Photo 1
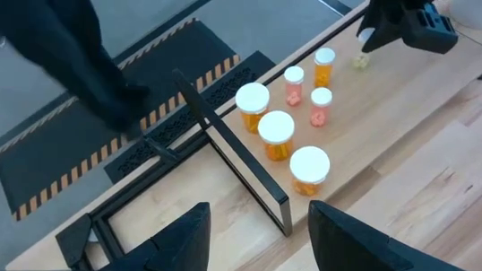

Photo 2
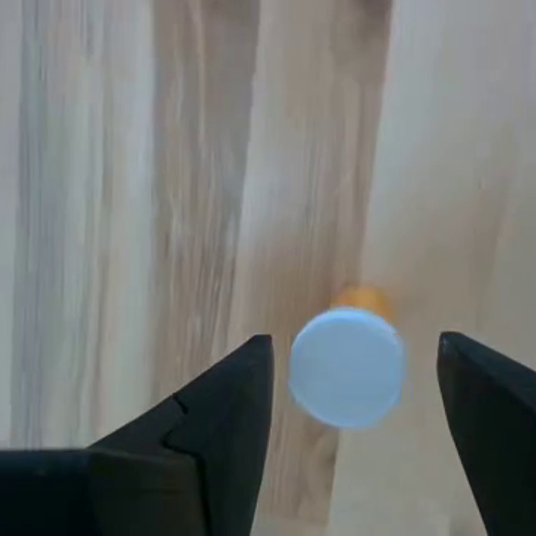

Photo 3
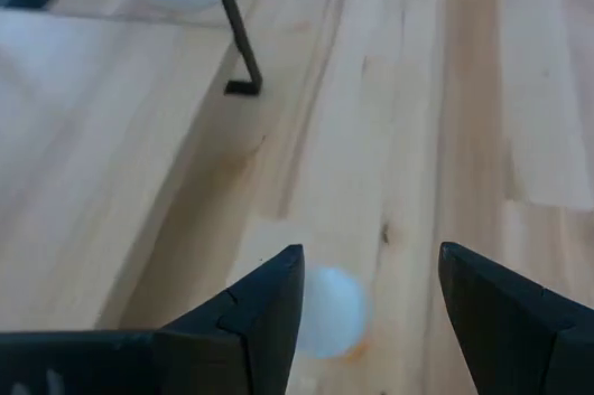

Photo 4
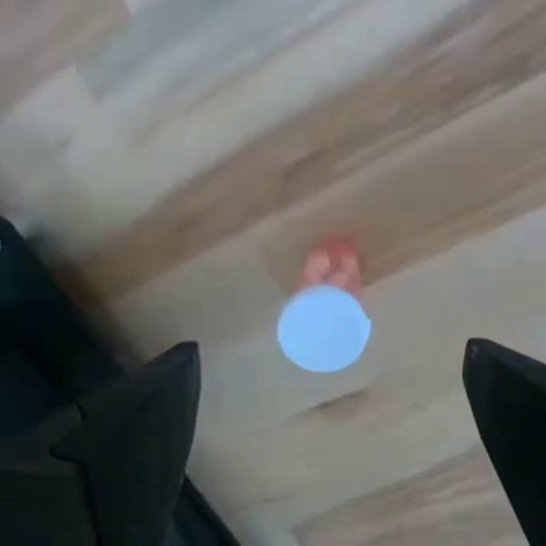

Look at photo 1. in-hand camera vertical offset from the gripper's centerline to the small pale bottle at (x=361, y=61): Up: 5.3 cm.
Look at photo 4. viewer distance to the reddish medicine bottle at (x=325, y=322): 13.6 cm.
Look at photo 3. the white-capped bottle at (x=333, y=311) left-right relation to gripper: Left.
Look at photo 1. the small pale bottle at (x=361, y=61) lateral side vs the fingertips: Right.
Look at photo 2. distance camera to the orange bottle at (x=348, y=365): 10.9 cm.
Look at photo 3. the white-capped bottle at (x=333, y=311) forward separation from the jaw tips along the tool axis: 4.4 cm.
